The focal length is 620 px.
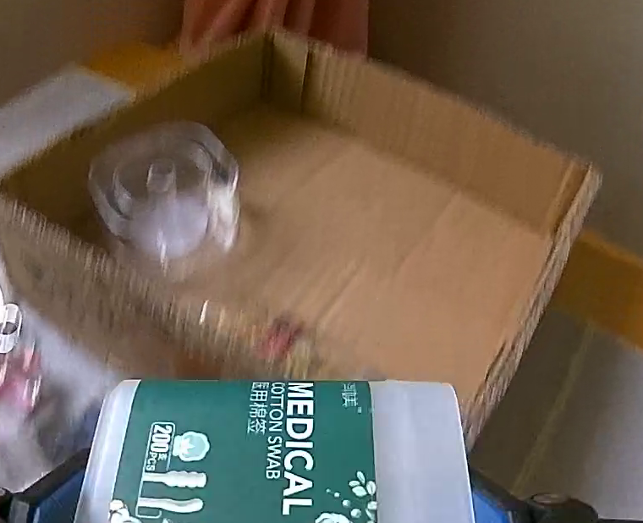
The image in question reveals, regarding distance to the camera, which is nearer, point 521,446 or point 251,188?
point 521,446

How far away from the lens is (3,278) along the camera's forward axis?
0.334m

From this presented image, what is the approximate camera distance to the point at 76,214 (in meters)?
0.340

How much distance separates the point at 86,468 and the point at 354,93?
1.175 ft

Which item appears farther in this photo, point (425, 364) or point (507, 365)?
point (425, 364)

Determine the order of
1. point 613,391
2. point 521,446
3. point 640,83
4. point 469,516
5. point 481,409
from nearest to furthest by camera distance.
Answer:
1. point 469,516
2. point 481,409
3. point 521,446
4. point 613,391
5. point 640,83

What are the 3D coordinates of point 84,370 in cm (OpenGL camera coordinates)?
(-12.0, -5.4, -30.0)

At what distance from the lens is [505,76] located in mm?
908

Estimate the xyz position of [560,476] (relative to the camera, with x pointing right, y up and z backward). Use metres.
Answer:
(0.124, -0.107, -0.293)

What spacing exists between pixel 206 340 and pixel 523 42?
2.608ft

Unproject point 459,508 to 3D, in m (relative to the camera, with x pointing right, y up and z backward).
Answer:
(0.026, -0.044, -0.106)

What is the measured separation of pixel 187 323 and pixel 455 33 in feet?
2.698

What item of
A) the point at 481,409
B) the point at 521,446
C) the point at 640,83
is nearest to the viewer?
the point at 481,409

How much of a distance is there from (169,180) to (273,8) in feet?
1.486

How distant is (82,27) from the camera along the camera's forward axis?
2.308 feet

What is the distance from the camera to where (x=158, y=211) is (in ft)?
1.029

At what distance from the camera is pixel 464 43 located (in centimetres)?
91.8

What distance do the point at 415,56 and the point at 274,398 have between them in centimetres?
94.9

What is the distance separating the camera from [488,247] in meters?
0.390

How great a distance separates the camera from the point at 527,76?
34.89 inches

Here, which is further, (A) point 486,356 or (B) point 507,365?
(A) point 486,356

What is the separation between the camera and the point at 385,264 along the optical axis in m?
0.362

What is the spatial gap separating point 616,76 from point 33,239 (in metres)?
0.804
